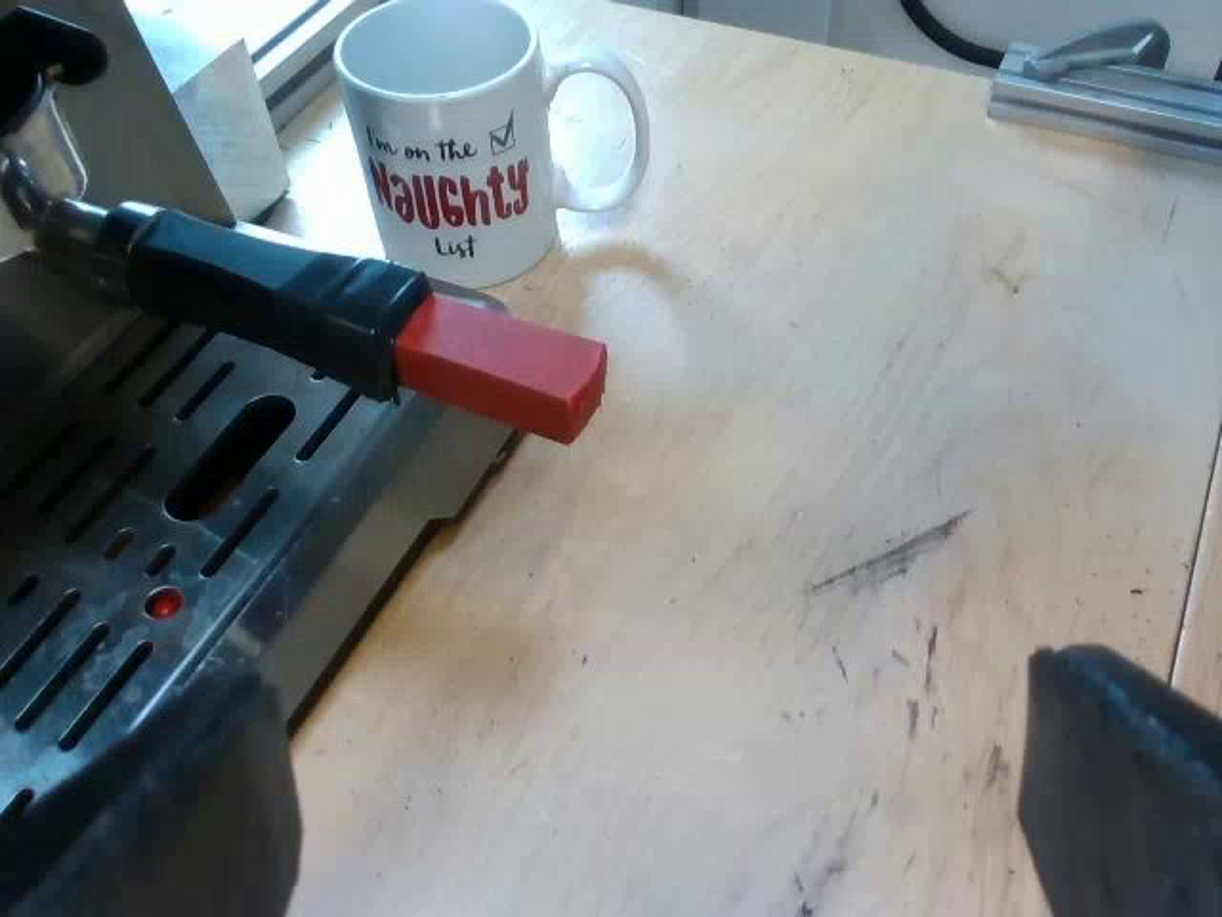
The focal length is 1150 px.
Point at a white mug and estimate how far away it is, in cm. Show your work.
Position in the image: (451, 220)
Edge pixels: (362, 164), (639, 90)
Size in the image = sqrt((639 - 362)^2 + (164 - 90)^2) = 287 px
Actual size ≈ 11.8 cm
Distance = focal length * actual size / size in the image = 1150 * 11.8 / 287 = 47.3 cm
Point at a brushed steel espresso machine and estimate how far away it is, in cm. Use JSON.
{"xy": [231, 467], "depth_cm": 38.0}
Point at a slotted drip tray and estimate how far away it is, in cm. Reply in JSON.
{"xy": [210, 505], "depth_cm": 37.1}
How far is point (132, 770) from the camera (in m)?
0.092
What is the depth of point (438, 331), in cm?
26.6
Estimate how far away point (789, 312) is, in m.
0.496
